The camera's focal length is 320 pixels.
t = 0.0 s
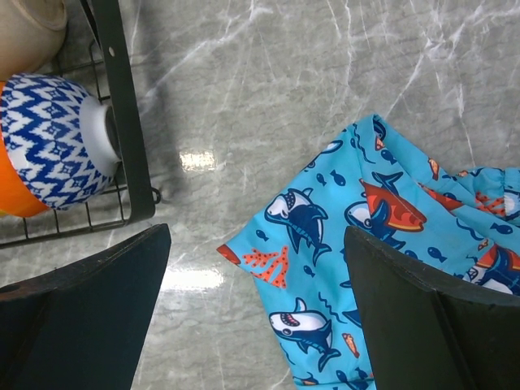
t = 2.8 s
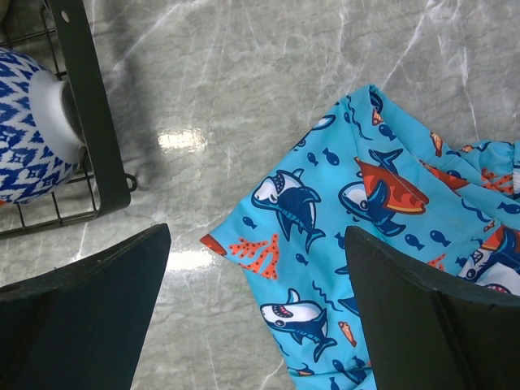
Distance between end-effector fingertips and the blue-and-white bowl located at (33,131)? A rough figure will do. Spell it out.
Seventeen centimetres

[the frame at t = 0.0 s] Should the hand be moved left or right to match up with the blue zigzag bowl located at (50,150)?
Left

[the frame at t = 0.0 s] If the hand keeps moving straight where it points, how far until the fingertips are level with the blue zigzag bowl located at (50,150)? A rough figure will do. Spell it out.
Nine centimetres

